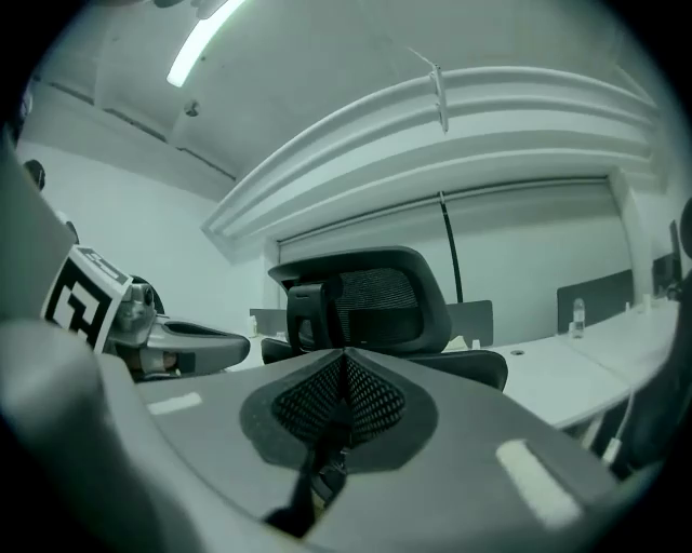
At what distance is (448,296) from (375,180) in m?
1.001

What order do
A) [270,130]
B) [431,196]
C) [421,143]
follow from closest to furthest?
[421,143] < [431,196] < [270,130]

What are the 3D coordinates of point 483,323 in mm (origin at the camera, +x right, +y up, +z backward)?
(657, -241, -627)

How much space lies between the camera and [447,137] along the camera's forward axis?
747 mm

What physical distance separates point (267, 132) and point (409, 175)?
205.2cm

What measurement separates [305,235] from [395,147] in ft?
3.814

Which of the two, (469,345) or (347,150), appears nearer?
(469,345)

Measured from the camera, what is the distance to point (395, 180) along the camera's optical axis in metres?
1.073

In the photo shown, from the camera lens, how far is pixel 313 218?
4.841 ft

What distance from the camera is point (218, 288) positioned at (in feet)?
6.162

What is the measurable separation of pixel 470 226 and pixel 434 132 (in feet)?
2.230

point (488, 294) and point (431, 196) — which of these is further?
point (431, 196)

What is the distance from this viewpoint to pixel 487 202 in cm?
87.5

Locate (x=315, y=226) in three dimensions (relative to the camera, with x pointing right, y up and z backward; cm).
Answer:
(-31.4, 47.3, -159.0)

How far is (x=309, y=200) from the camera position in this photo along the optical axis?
1422 millimetres

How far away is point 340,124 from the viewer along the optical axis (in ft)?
2.350

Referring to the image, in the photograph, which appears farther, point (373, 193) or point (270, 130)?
point (270, 130)

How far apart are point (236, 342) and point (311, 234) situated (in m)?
1.596

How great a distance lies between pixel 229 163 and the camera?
82.37 inches

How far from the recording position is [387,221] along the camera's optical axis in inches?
49.31

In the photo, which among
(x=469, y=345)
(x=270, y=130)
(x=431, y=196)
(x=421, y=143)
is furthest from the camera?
(x=270, y=130)

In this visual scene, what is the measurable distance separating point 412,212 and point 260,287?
1.668 metres

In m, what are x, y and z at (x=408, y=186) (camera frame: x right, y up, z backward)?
(0.439, 0.620, -1.042)
